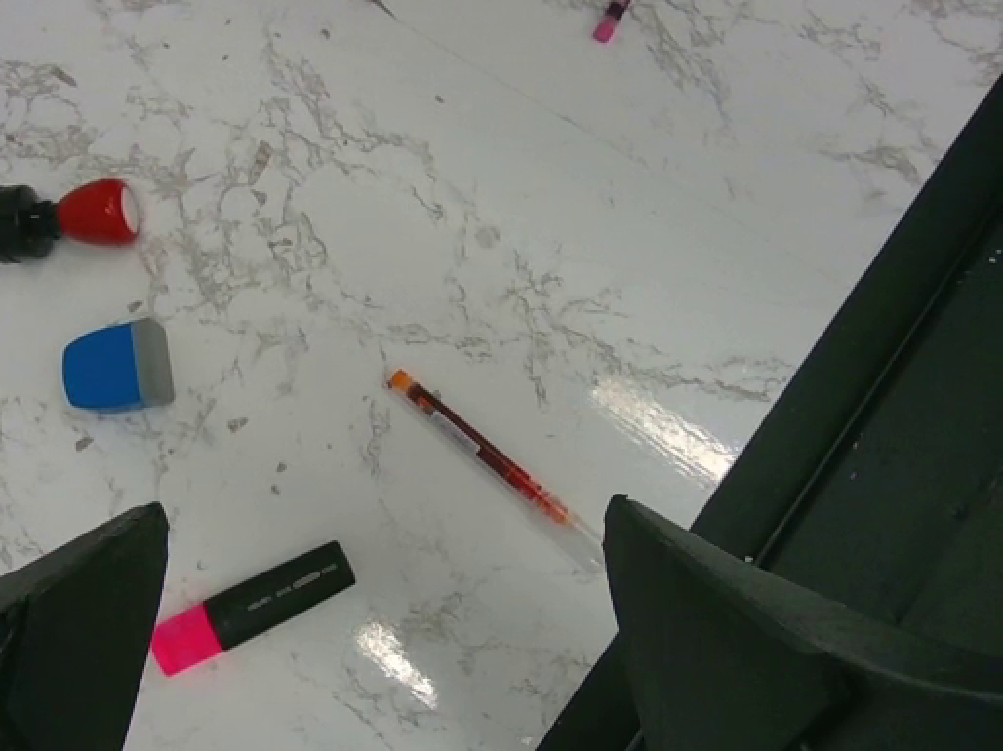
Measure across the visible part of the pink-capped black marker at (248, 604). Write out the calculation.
Actual size ≈ 2.7 cm
Endpoints: (238, 583), (263, 632)
Size in pixels = √((263 − 238)² + (632 − 583)²) = 55 px
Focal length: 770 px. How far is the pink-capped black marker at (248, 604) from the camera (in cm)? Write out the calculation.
Depth = focal length × actual size / size in pixels = 770 × 2.7 / 55 = 37.8 cm
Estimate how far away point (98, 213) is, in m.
0.401
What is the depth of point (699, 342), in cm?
38.7
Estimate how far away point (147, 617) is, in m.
0.138
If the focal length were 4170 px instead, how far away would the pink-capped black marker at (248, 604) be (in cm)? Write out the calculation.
Depth = focal length × actual size / size in pixels = 4170 × 2.7 / 55 = 204.7 cm
